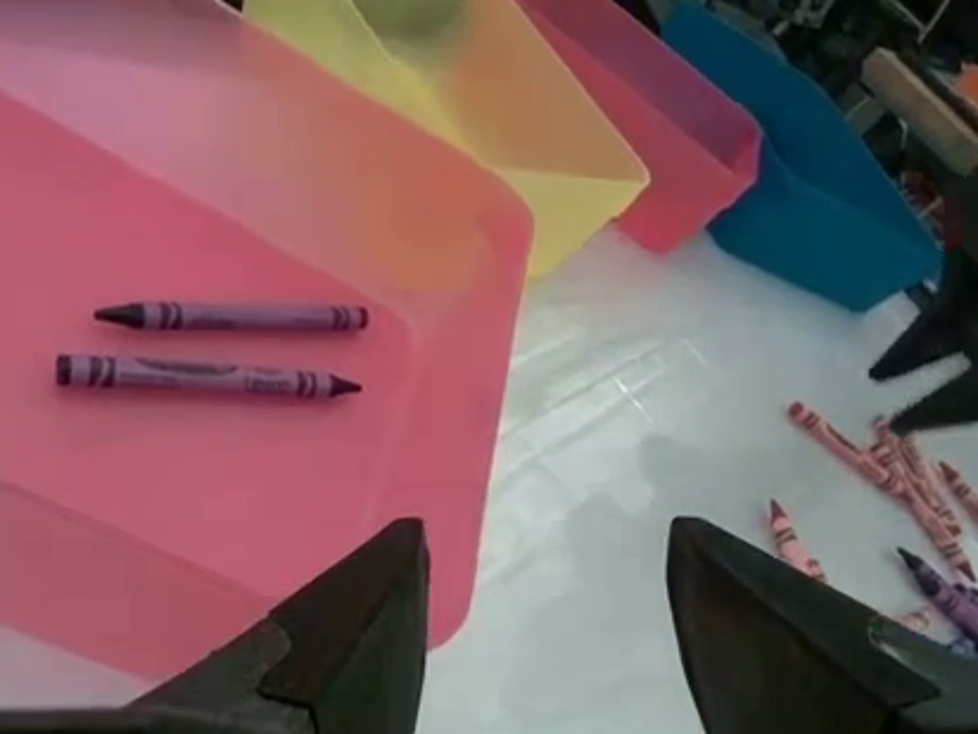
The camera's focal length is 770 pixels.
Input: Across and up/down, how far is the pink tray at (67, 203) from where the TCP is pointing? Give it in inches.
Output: Left by 5.9 inches and up by 1.5 inches
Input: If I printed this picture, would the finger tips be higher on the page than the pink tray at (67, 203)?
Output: No
